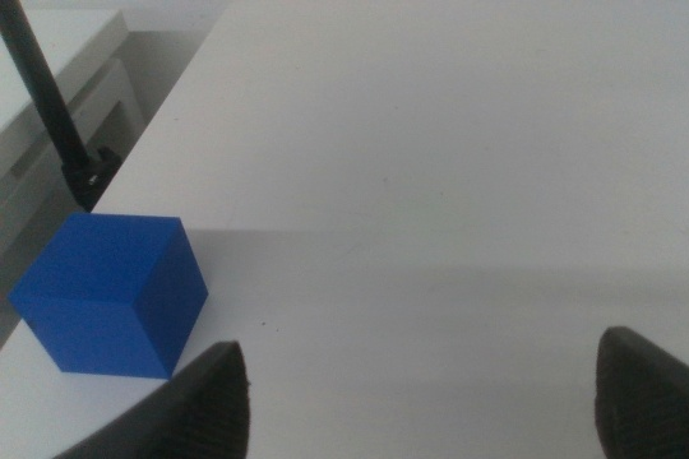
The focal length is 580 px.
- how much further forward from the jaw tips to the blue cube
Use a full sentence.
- Along the tool axis, the blue cube sits beyond the tool tip by 9.0cm.
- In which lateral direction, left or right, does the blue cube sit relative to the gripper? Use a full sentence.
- In the photo, the blue cube is found to the left of the gripper.
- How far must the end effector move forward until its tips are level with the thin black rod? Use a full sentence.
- Along the gripper's pointing direction, the thin black rod lies ahead of the fingertips by 28.7cm.
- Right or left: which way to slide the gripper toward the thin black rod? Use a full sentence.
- To reach the thin black rod, the hand has to go left.
